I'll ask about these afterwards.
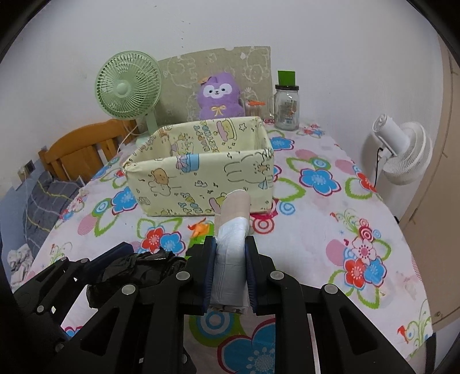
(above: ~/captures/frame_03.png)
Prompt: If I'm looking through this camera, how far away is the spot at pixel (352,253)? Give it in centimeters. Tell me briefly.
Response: Maybe 18 centimetres.

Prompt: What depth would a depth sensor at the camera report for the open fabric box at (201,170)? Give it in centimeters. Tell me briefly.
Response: Maybe 20 centimetres.

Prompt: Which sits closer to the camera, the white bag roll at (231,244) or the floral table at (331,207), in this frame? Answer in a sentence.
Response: The white bag roll is closest.

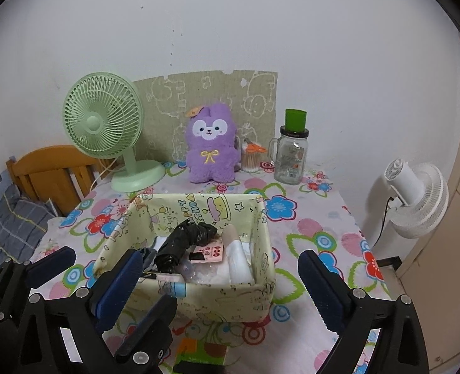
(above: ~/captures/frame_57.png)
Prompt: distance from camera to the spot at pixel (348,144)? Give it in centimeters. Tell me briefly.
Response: Estimated at 57 centimetres.

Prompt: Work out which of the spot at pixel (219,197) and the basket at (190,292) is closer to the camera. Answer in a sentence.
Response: The basket at (190,292) is nearer the lens.

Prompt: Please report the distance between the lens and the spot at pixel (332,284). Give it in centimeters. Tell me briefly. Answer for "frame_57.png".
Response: 7 centimetres from the camera.

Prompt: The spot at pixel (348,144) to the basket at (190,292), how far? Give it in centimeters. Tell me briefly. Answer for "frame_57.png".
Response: Straight line: 66 centimetres.

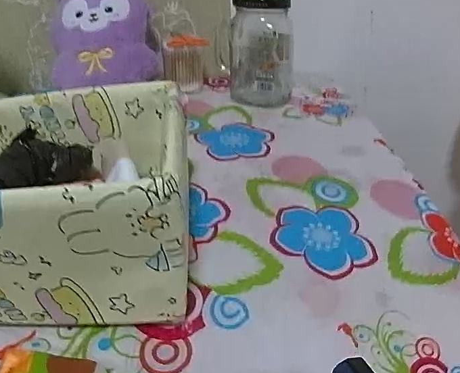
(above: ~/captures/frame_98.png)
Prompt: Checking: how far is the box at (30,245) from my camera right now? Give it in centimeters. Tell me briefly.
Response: Close to 19 centimetres.

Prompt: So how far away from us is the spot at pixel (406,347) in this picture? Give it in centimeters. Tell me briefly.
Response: Maybe 22 centimetres.

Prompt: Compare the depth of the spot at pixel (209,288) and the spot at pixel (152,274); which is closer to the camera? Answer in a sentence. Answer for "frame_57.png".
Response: The spot at pixel (209,288) is in front.

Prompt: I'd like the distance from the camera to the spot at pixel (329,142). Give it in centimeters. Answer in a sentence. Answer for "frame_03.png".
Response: It's 42 centimetres away.

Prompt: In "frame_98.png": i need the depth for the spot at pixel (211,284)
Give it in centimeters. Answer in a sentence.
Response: It's 26 centimetres away.

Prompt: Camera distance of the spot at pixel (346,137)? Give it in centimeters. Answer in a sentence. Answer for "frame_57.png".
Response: The spot at pixel (346,137) sits about 56 centimetres away.

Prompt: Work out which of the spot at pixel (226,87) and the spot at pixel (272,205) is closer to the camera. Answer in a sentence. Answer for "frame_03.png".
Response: It looks like the spot at pixel (272,205) is nearer.

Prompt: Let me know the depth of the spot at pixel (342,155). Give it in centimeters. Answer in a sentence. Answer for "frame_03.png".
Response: The spot at pixel (342,155) sits about 36 centimetres away.

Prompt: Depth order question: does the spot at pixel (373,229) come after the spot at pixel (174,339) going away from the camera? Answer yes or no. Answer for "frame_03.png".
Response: yes

